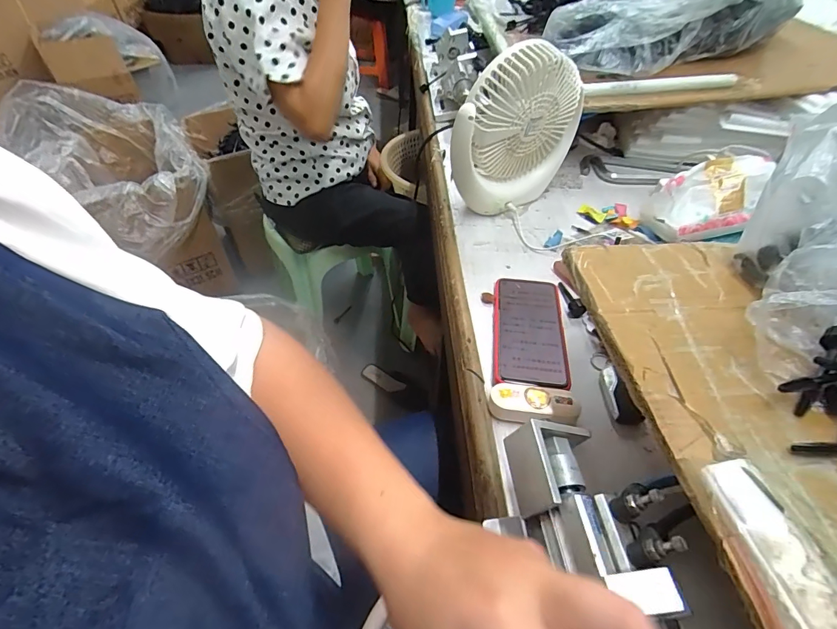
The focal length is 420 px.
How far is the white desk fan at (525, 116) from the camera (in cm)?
58.2
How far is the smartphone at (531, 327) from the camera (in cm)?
47.7
